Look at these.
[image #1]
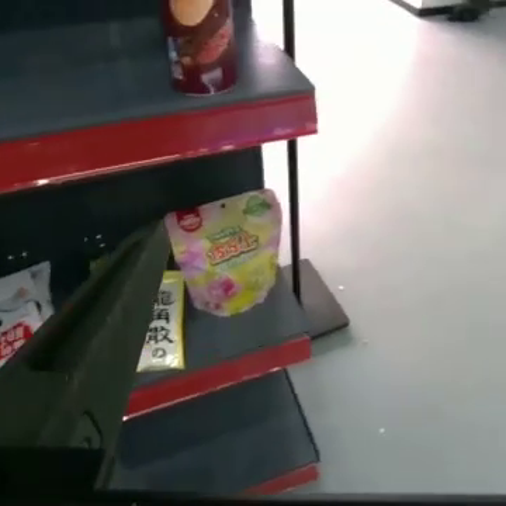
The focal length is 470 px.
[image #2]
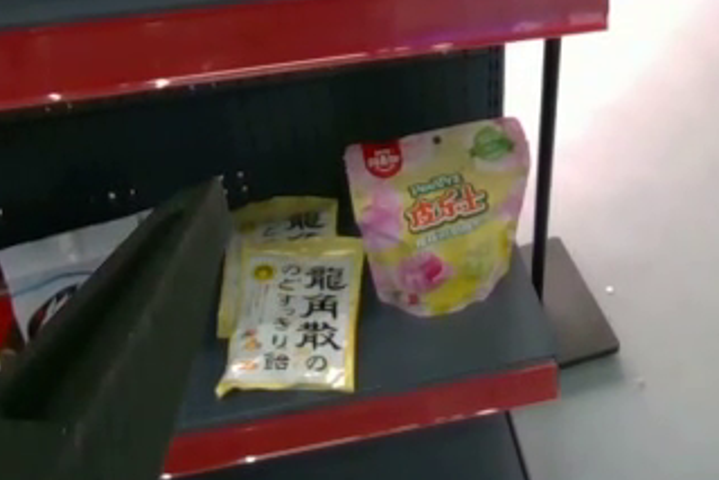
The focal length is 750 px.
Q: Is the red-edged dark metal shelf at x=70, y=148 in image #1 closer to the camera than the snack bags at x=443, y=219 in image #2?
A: Yep
